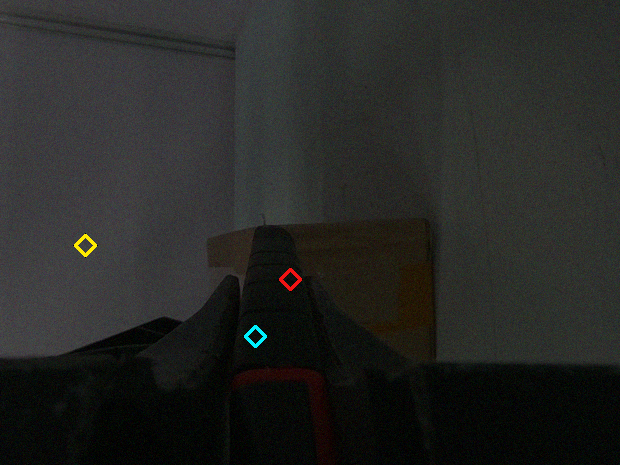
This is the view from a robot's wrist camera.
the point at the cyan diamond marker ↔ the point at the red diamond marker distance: 3.0 cm
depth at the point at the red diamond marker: 11.8 cm
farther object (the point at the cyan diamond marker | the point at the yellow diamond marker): The point at the yellow diamond marker
